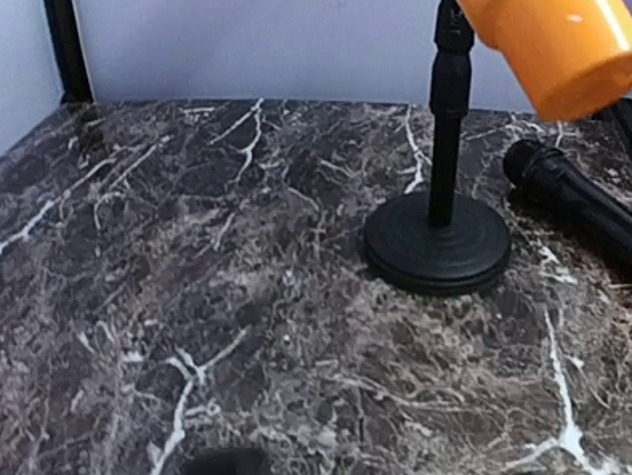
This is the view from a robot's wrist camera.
Tell me how far into the scene the black microphone at pixel column 631, row 249 sits, measured from the camera. Use centimeters. Answer in JSON.
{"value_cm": 34.5}

Tell me how far into the scene the spot at pixel column 289, row 90 sits, measured from the camera. Use centimeters. Answer in JSON.
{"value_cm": 71.0}

Tell me how far into the scene the spot at pixel column 63, row 324 sits, measured from the camera. Use centimeters. Answer in JSON.
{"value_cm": 36.3}

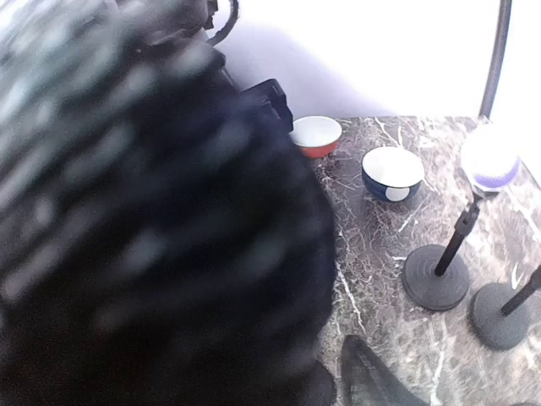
Tell me how far into the scene the spot at pixel column 376, row 305 sits, measured from the camera. Use centimeters. Answer in JSON.
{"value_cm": 37.5}

Tell me how far into the scene the blue bowl at pixel column 391, row 172 sits, measured from the camera. Use centimeters. Answer in JSON.
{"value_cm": 49.2}

Tell me how far into the scene the spot at pixel column 397, row 141 sits, measured from the camera. Use centimeters. Answer in JSON.
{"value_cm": 61.0}

